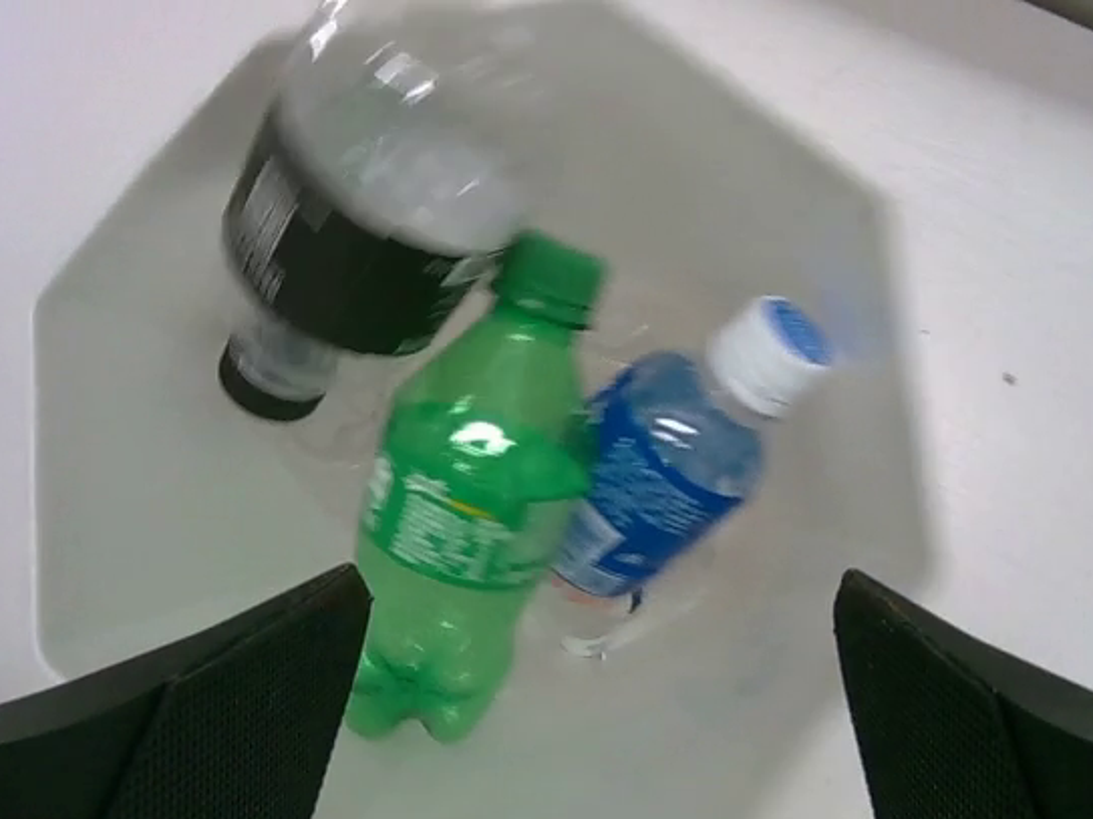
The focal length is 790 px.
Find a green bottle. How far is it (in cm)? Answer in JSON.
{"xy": [482, 457], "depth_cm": 20.3}
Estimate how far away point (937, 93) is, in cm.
46.6
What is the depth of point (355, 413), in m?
0.47
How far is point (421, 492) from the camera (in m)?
0.20
